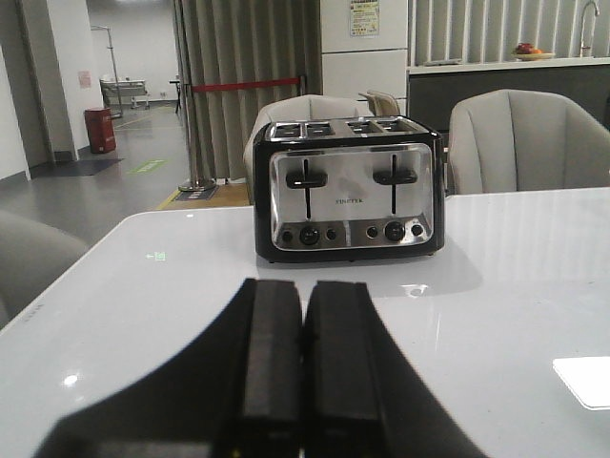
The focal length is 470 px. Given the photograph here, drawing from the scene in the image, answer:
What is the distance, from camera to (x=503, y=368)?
0.419 metres

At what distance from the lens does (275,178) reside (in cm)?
61.5

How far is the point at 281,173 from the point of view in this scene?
24.11 inches

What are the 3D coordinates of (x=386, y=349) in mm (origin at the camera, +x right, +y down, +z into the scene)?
(15, 27, 90)

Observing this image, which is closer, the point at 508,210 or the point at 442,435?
the point at 442,435

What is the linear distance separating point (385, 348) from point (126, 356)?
17.43 inches

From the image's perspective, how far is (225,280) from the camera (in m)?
0.626

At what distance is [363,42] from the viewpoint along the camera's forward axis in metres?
3.117

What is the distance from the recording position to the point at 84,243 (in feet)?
2.543

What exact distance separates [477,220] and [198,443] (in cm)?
79.2

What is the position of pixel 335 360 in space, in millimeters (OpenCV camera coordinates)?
(5, 28, 85)

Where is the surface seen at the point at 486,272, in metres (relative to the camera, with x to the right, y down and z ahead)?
(0.233, 0.083, 0.606)

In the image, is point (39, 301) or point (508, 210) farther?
point (508, 210)

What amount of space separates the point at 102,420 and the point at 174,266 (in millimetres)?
637

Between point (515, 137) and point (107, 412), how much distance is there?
4.889 feet

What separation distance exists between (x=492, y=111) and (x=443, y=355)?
1.100 m

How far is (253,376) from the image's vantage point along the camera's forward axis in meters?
0.082

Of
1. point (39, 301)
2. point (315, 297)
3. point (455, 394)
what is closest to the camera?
point (315, 297)

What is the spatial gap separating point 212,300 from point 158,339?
9.0cm

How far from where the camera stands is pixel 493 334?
46.9 centimetres

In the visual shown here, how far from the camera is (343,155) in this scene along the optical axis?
60.7cm

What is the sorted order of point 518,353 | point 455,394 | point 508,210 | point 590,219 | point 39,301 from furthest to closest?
point 508,210
point 590,219
point 39,301
point 518,353
point 455,394

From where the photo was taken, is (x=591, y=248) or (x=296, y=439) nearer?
(x=296, y=439)
